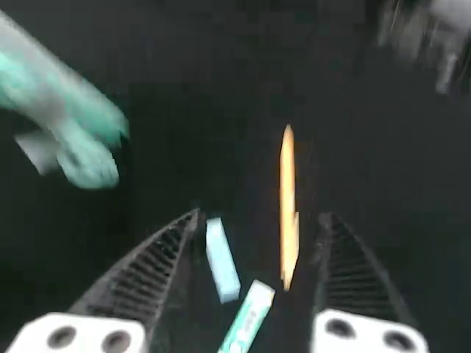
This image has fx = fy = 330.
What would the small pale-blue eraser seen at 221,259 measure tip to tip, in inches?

Roughly 2.8in.

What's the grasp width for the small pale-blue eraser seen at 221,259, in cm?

Roughly 2.0cm.

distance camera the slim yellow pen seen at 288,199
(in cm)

The slim yellow pen seen at 288,199 sits about 31.6cm away.

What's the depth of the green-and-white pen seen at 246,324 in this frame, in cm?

I'd estimate 28.1cm.

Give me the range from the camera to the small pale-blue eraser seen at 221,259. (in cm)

Roughly 29.1cm.

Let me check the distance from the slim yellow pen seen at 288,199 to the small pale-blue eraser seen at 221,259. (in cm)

It's about 8.4cm.

